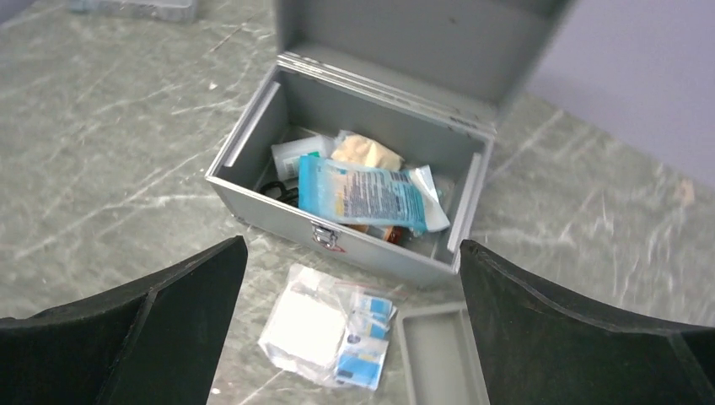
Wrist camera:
how wide is the beige roll, more than 0.6 in? True or false? -> true
Need the beige roll's length. [inches] A rough figure will do. -> 3 in
Tell me how far it is between the blue-printed packet at (362,196) and the white gauze pouch at (308,325). [inches] A rough figure will do. -> 6 in
Tell me the distance from the viewpoint to the beige roll. [inches] A rough figure will do. -> 18 in
Depth check: which is nearer the camera, the grey divided tray or the medicine kit? -> the medicine kit
At what distance from the camera does the white gauze pouch appear in inches? A rough figure will do. -> 16 in
